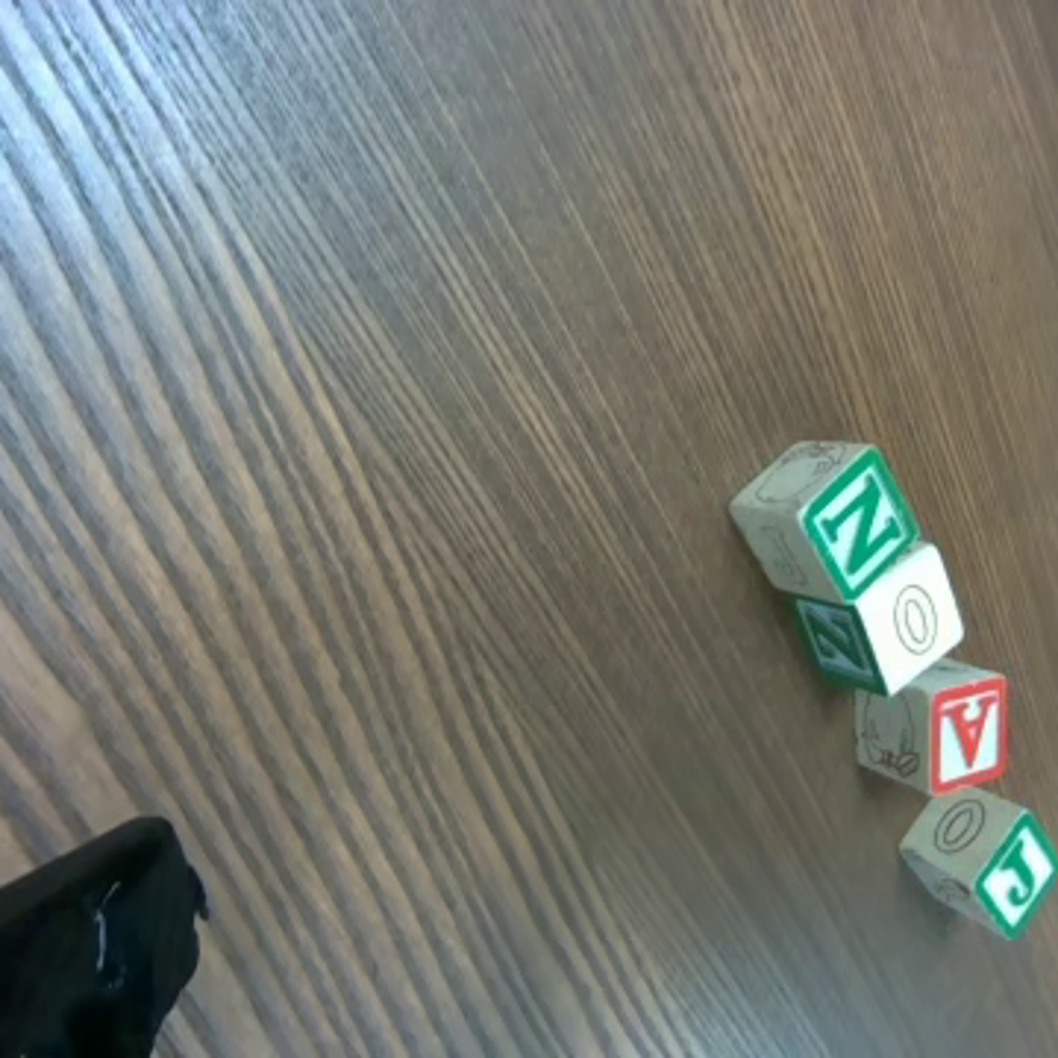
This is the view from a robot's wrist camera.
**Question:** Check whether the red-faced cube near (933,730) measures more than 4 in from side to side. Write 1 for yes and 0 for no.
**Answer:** 0

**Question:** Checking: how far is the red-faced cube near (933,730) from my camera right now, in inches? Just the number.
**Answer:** 10.0

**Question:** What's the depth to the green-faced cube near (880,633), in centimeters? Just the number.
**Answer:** 24.1

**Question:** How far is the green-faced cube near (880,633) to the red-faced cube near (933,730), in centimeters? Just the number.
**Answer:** 3.5

